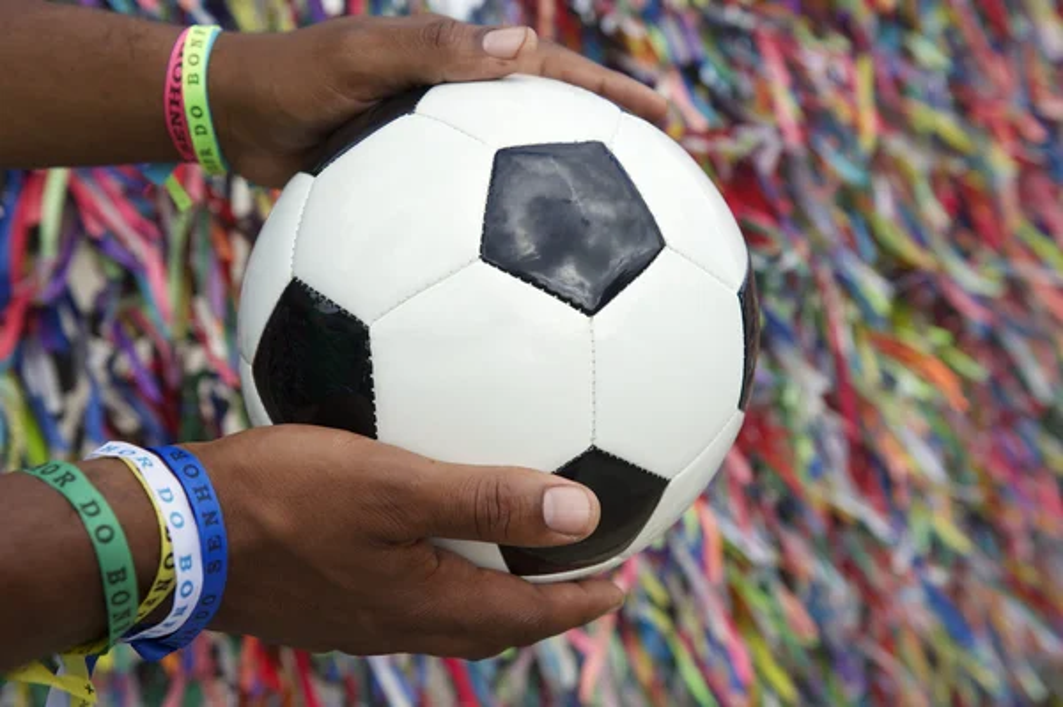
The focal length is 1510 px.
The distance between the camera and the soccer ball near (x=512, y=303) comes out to 59.9 centimetres.
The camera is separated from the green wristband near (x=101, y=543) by 57.5 centimetres.
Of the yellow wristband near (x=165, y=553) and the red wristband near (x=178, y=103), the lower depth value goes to the yellow wristband.
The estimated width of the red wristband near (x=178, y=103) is 1.0 centimetres.
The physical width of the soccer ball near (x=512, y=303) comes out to 20.7 centimetres.
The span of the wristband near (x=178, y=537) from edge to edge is 1.1 centimetres.
